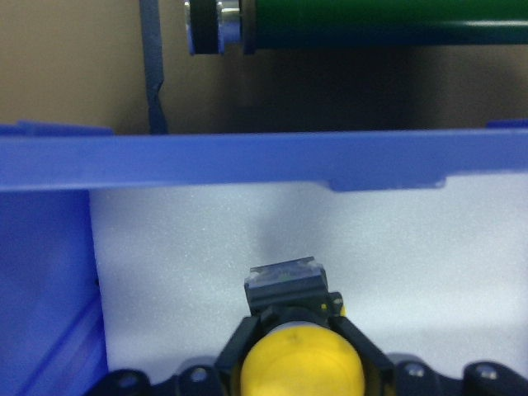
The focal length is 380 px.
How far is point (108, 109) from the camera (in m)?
0.21
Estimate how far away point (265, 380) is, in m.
0.11
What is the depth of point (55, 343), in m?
0.16
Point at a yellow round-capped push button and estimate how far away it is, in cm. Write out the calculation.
Location: (307, 360)
Endpoints: (245, 360), (360, 360)
Apparent size = 360 - 245 = 115 px
Actual size ~ 3.5 cm
Depth = focal length * actual size / apparent size = 380 * 3.5 / 115 = 11.6 cm
